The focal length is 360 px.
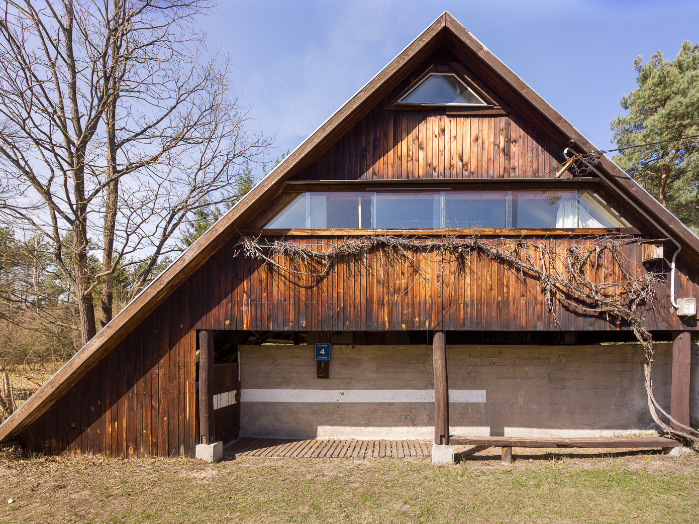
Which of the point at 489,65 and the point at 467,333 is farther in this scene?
the point at 467,333

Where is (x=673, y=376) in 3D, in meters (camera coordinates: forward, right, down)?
(6.05, 6.13, 2.15)

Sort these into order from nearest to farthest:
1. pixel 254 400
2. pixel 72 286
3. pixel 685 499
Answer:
1. pixel 685 499
2. pixel 254 400
3. pixel 72 286

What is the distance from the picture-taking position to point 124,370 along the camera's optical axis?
733 centimetres

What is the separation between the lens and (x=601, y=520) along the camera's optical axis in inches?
173

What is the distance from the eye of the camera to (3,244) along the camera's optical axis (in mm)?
10542

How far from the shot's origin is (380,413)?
25.6ft

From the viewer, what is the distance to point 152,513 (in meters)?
5.38

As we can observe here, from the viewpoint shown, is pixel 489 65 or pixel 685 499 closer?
pixel 685 499

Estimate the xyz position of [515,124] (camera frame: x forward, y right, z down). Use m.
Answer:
(6.71, 3.32, -2.72)

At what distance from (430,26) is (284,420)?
8.58m

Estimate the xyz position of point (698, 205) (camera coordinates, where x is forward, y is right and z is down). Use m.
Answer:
(13.97, 15.38, -2.51)

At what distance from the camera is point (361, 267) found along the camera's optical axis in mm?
6724

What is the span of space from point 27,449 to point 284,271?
18.9 ft

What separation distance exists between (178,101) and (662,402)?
15.3 m

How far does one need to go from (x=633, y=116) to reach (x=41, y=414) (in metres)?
24.0

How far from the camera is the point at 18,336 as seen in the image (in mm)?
14960

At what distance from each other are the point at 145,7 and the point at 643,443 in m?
15.9

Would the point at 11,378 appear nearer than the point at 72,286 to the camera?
No

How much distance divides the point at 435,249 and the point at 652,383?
19.3ft

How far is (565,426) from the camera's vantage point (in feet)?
23.8

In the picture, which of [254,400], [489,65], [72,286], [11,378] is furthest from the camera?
[11,378]

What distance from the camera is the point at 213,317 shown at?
7063 mm
